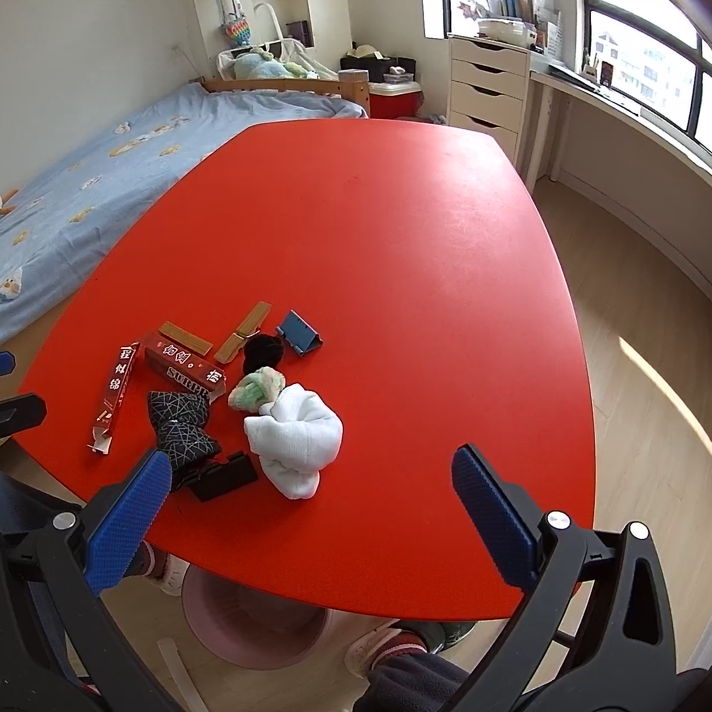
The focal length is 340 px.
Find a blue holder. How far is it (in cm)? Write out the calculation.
Position in the image: (298, 332)
Opposite edges: (283, 319), (314, 350)
Span in pixels = √((314 - 283)² + (350 - 319)²) = 44 px
Actual span ≈ 3.3 cm
Distance from the camera = focal length × actual span / span in pixels = 340 × 3.3 / 44 = 25.5 cm
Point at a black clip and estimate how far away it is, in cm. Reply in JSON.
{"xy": [225, 473], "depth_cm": 18.1}
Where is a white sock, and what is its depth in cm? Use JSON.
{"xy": [298, 432], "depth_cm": 16.6}
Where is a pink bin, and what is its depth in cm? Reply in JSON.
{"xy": [255, 619], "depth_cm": 46.9}
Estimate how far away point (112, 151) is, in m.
0.986
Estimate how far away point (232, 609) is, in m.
0.458
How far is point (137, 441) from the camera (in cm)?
21.8
